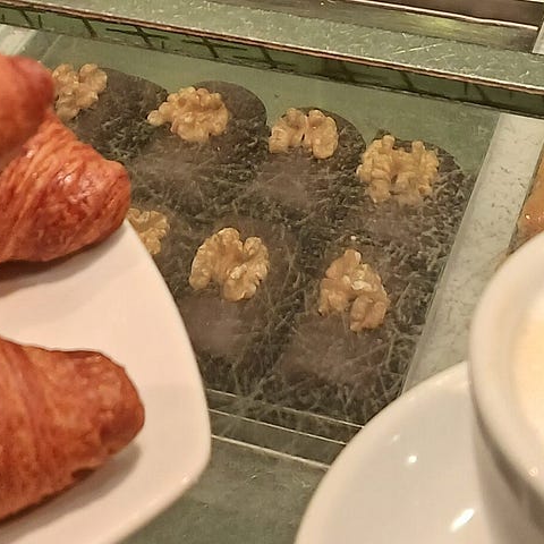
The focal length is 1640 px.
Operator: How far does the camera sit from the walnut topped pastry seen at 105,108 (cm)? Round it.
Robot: 49
